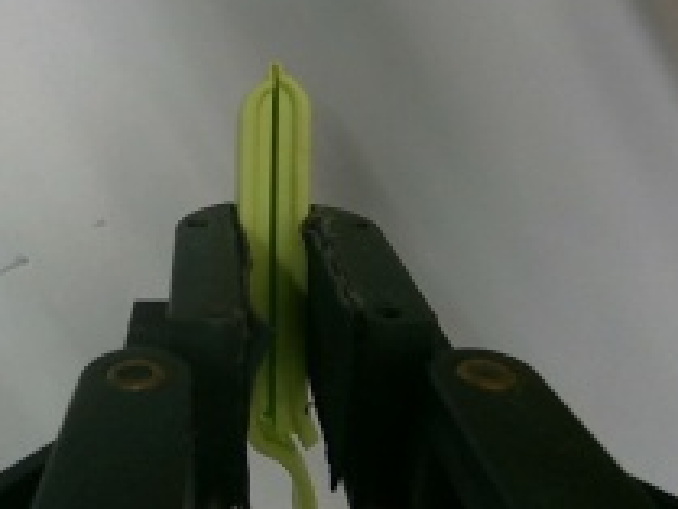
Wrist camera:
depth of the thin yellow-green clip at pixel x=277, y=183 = 0.084 meters
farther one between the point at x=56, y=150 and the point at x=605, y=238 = the point at x=605, y=238
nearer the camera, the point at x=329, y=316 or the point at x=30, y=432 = the point at x=329, y=316
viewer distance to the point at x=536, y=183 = 0.167 meters
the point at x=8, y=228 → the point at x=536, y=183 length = 0.115 meters
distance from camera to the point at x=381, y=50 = 0.154 meters
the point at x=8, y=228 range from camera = 0.135 meters
